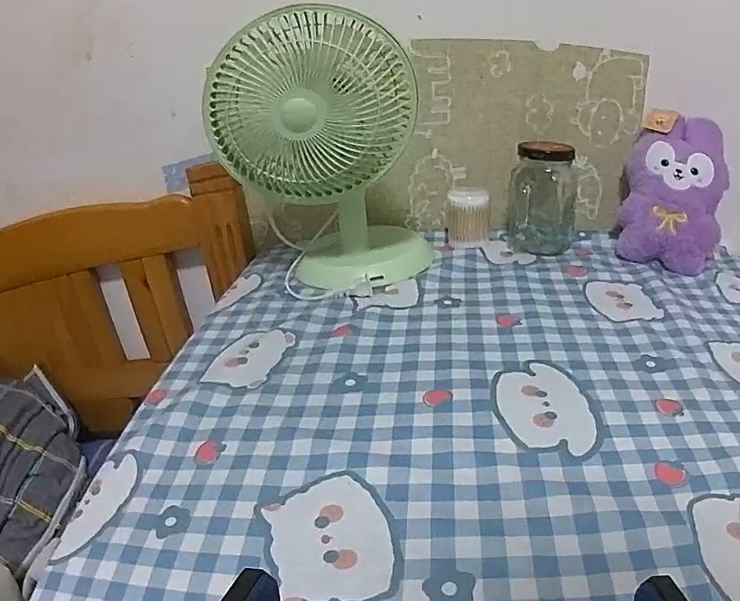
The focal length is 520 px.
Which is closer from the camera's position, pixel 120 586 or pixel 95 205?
pixel 120 586

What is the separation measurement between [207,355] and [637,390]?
39.8 cm

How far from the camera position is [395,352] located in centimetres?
46.5

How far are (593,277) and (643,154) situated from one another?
192 millimetres

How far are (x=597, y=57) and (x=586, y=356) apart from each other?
1.434 feet

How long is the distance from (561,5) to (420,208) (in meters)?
0.35

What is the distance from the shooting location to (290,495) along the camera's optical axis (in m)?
0.32

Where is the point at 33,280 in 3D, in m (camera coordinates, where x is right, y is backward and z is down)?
(-0.618, -0.822, -0.079)

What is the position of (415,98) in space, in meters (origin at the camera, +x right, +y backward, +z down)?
(0.036, -0.485, -0.200)

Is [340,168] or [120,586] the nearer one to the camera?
[120,586]

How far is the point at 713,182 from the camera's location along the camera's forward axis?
0.55 meters

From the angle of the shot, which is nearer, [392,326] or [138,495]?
[138,495]

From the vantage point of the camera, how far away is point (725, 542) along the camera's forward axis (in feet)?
0.77

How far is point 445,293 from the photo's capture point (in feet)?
1.85

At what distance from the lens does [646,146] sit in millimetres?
597

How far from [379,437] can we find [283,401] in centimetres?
9.6

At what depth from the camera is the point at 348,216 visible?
631mm

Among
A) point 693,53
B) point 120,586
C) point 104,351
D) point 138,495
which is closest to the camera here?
point 120,586

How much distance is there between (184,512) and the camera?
12.48 inches

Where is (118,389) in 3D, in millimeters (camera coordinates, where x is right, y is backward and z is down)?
(-487, -915, 141)

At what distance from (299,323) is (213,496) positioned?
22.9cm

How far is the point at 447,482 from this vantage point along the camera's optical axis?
0.32 m

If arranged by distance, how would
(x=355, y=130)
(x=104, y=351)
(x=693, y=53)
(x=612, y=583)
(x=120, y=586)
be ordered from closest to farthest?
(x=612, y=583)
(x=120, y=586)
(x=355, y=130)
(x=693, y=53)
(x=104, y=351)
